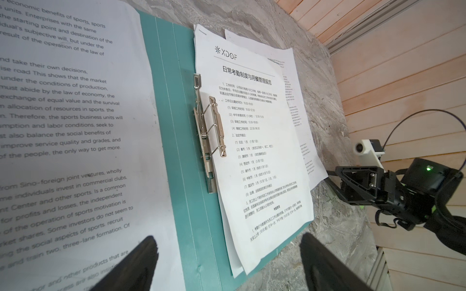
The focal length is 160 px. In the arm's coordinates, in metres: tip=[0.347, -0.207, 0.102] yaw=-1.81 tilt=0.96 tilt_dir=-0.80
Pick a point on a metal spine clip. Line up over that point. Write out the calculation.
Metal spine clip: at (203, 131)
Where the gripper would land: (174, 227)
Error right in the picture ≈ 0.023 m
Error up in the picture ≈ 0.096 m
Picture right, in the arm's axes = (cos(yaw), sin(yaw)) = (cos(-1.81), sin(-1.81)) = (-0.237, -0.972)
Picture up, in the arm's axes = (-sin(yaw), cos(yaw)) = (0.972, -0.237)
Move = error right × picture right + error up × picture up = 0.023 × (-0.237, -0.972) + 0.096 × (0.972, -0.237) = (0.088, -0.045) m
Target = tip + move = (0.347, -0.207) + (0.088, -0.045) = (0.435, -0.252) m
Distance to move = √(0.088² + (-0.045)²) = 0.099 m
Lined up already (within 0.02 m)? 0.099 ≥ 0.02, so no
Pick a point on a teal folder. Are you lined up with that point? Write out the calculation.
Teal folder: at (169, 39)
Where the gripper would land: (174, 227)
Error right in the picture ≈ -0.027 m
Error up in the picture ≈ 0.198 m
Picture right, in the arm's axes = (cos(yaw), sin(yaw)) = (cos(-1.81), sin(-1.81)) = (-0.237, -0.972)
Picture up, in the arm's axes = (-sin(yaw), cos(yaw)) = (0.972, -0.237)
Move = error right × picture right + error up × picture up = -0.027 × (-0.237, -0.972) + 0.198 × (0.972, -0.237) = (0.199, -0.021) m
Target = tip + move = (0.347, -0.207) + (0.199, -0.021) = (0.546, -0.228) m
Distance to move = √(0.199² + (-0.021)²) = 0.200 m
Lined up (within 0.02 m)? 0.200 ≥ 0.02, so no
